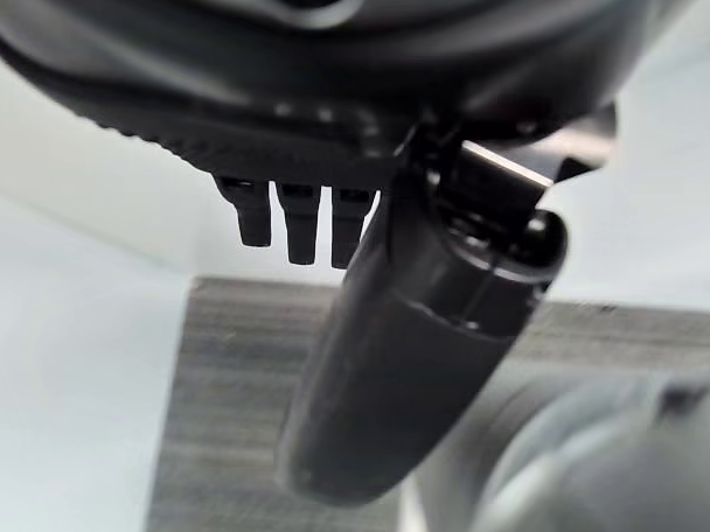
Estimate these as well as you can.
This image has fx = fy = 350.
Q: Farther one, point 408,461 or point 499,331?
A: point 408,461
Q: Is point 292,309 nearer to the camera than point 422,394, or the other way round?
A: point 422,394
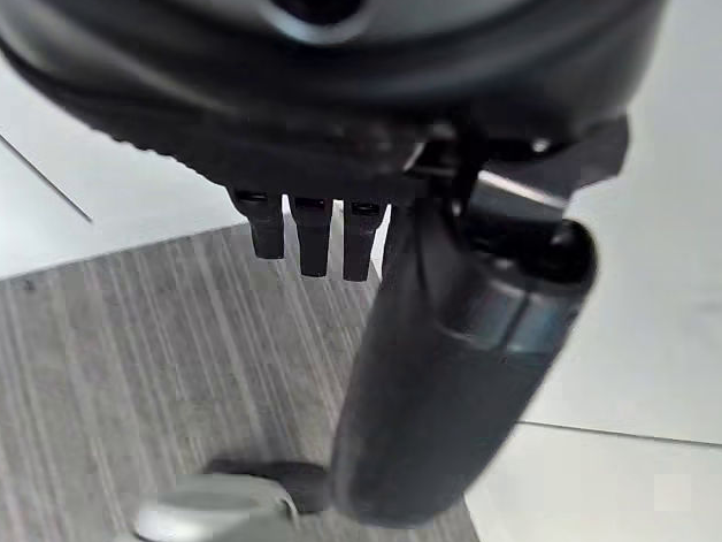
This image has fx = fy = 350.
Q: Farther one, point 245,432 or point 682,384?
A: point 245,432
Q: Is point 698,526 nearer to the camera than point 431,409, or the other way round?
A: point 431,409
